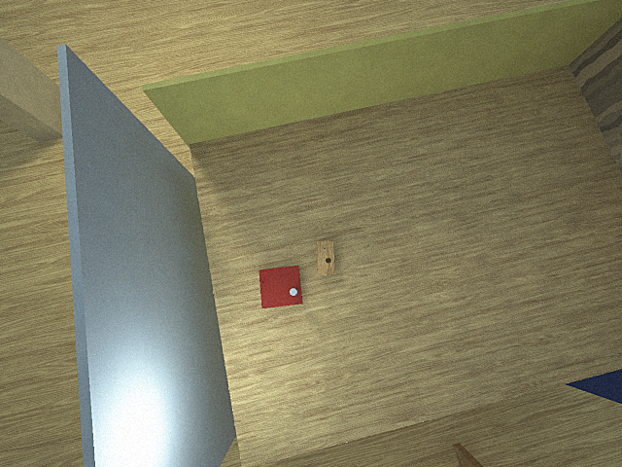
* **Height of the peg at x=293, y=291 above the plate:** 58 millimetres
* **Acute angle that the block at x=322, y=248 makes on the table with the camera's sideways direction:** 87°
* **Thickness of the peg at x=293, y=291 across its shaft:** 23 millimetres
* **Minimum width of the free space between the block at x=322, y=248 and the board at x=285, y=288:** 63 millimetres
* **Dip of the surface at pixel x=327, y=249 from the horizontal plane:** 1°
